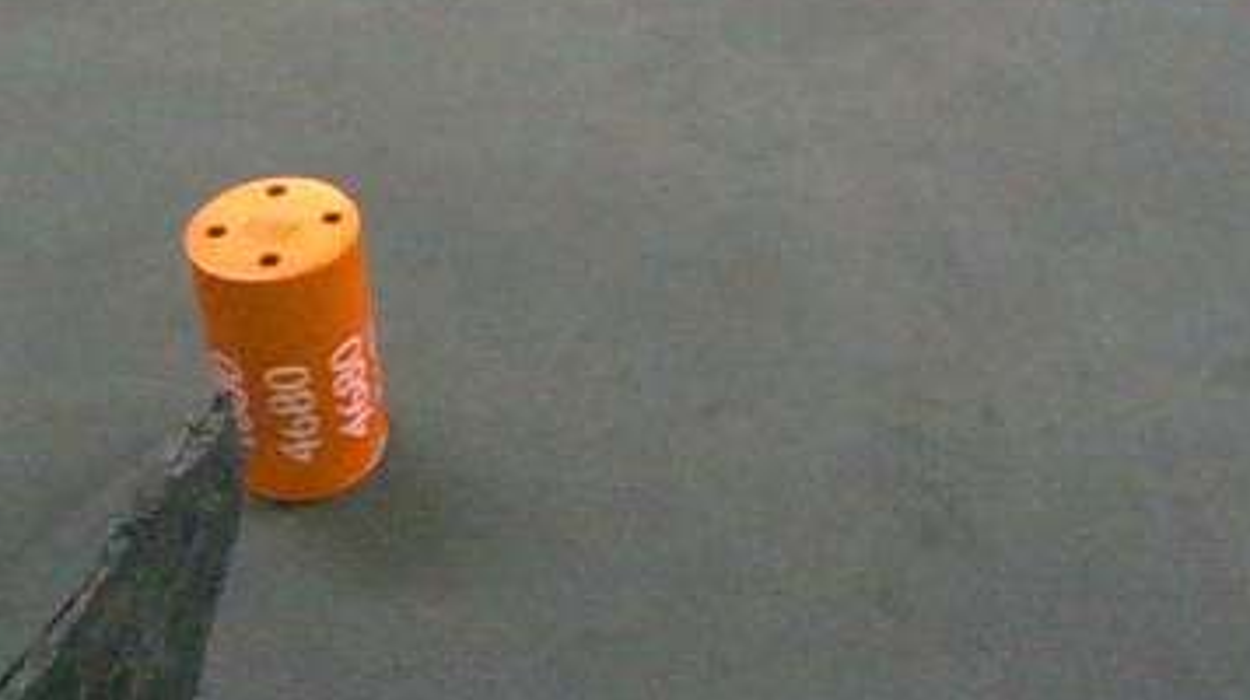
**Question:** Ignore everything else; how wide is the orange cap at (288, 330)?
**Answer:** 4 centimetres

